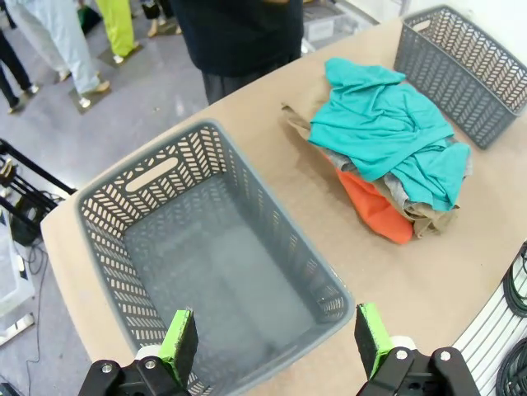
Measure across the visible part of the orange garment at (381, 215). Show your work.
Actual size: about 15.3 cm
Edges: (337, 173), (408, 241)
Apparent size = sqrt((408 - 337)^2 + (241 - 173)^2) = 98 px
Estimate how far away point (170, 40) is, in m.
1.945
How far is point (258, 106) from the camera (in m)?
0.533
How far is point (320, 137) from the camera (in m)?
0.401
